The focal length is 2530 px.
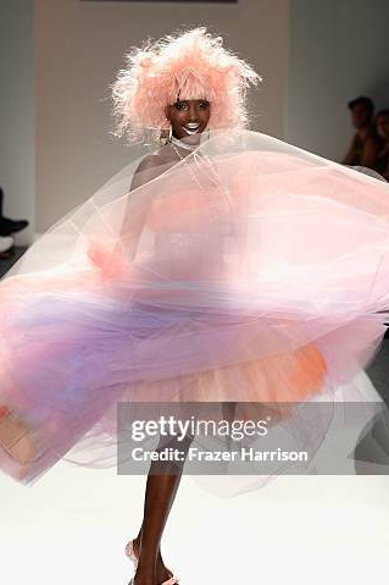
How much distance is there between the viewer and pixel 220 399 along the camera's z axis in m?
4.64

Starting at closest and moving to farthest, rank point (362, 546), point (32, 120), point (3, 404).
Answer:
point (3, 404), point (362, 546), point (32, 120)

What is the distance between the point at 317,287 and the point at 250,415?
281 millimetres

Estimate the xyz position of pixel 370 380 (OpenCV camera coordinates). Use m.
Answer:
(0.59, 0.29, 8.45)

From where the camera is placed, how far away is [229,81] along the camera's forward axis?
5177 mm

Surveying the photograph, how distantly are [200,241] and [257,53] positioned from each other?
12122 millimetres

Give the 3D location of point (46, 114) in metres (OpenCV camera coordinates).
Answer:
(-0.99, -1.19, 16.97)

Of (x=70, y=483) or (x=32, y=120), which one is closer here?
(x=70, y=483)

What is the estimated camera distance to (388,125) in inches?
536

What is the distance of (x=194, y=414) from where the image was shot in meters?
4.66

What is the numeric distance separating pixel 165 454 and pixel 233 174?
579mm

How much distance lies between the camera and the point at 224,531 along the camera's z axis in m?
5.85

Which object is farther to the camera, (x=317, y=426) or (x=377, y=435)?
(x=377, y=435)

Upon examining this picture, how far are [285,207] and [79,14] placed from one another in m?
11.9

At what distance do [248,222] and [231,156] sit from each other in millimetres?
157

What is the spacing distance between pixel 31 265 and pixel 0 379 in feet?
1.65

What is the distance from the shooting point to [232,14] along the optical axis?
1670 cm

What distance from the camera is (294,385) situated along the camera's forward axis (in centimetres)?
476

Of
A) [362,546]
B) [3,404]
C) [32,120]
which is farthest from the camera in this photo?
[32,120]

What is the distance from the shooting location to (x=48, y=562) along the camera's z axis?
5434 mm

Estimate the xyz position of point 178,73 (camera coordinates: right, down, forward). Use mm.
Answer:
(-32, -438, 5087)

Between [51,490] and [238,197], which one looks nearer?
[238,197]

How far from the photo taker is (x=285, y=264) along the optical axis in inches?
193
